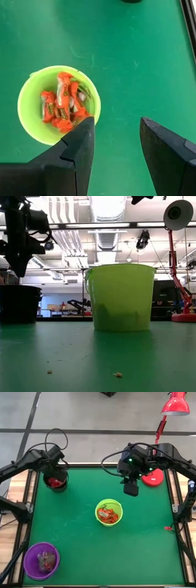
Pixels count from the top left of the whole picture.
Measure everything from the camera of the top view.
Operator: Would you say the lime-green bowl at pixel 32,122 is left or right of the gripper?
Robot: left
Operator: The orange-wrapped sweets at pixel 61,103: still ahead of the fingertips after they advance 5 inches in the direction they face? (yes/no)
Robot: yes
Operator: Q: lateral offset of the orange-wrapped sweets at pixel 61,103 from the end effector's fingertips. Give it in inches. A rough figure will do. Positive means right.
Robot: -4
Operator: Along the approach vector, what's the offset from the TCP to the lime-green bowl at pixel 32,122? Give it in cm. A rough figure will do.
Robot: 21
